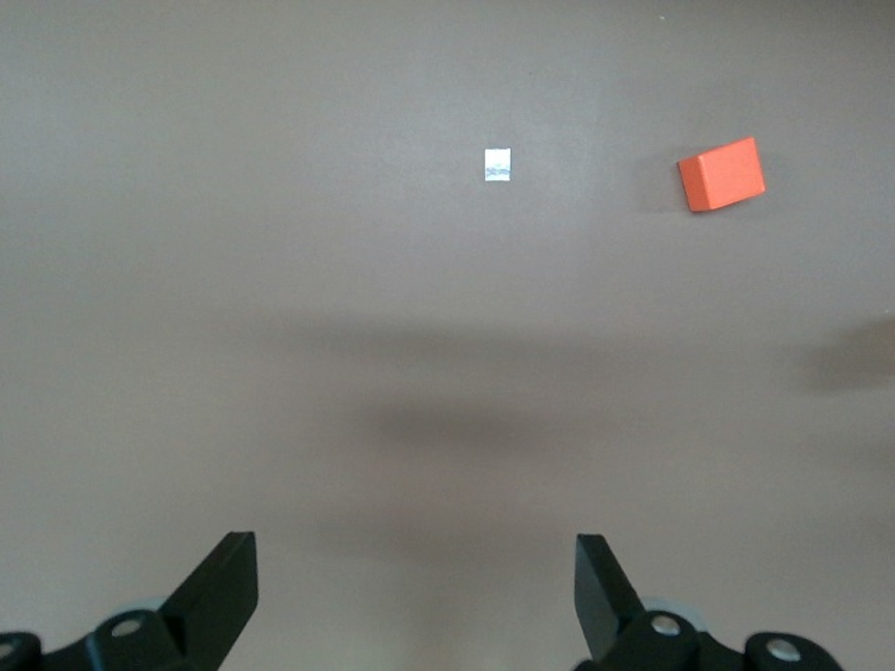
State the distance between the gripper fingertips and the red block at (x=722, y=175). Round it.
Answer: 17 inches
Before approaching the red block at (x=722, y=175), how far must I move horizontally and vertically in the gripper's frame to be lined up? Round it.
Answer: 10 inches right, 7 inches up
